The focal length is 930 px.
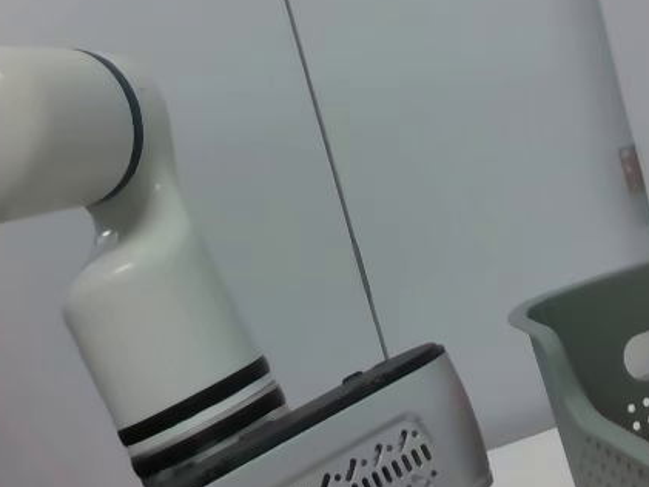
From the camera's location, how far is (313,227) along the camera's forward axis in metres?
0.820

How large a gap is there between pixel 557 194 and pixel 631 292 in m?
0.337

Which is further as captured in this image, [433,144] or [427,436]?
[433,144]

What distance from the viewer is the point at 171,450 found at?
376mm

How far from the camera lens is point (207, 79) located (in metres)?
0.786

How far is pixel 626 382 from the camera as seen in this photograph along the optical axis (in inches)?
20.59

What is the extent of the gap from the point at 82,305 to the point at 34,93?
0.298ft

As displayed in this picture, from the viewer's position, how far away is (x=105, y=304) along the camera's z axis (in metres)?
0.383

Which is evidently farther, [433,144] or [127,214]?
[433,144]

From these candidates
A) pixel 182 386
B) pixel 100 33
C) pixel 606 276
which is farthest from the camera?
pixel 100 33

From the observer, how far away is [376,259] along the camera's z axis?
2.731ft

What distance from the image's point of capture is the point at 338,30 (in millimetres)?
795

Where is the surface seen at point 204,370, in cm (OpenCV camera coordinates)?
(-4.9, 5.2, 38.2)

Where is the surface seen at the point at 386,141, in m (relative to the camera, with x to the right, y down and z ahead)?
(0.054, -0.090, 0.819)

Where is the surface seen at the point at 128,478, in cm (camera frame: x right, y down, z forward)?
(-16.8, 20.1, 81.1)

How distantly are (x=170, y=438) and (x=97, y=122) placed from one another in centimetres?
13.0

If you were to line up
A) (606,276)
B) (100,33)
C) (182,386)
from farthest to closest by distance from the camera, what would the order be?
(100,33)
(606,276)
(182,386)

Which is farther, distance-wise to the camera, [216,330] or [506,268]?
[506,268]

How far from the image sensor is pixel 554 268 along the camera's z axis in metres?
0.857

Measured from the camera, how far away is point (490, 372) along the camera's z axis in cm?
86.0

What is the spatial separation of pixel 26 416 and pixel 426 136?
0.418 meters

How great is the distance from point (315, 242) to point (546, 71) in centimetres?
25.6

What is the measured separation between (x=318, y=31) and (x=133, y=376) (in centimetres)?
48.1
